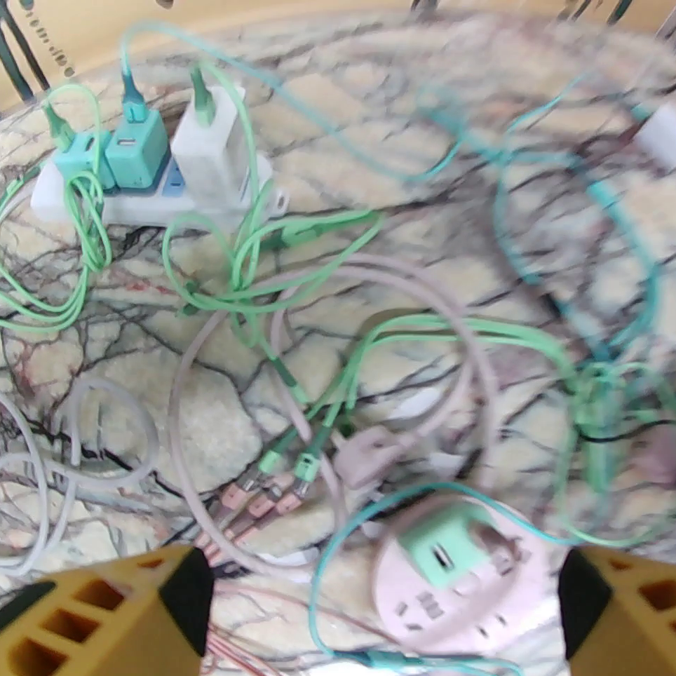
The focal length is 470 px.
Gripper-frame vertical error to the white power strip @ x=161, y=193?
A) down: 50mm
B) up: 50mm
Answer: B
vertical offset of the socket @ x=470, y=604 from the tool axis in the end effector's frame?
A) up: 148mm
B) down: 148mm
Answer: B
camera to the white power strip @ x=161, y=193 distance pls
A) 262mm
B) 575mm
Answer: A
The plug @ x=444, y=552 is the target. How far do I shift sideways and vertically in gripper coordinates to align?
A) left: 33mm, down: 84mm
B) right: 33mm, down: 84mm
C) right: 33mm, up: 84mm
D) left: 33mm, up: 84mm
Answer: B
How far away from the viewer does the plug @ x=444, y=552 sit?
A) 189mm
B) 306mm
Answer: A
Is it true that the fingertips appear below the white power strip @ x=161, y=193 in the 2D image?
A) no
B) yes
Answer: B
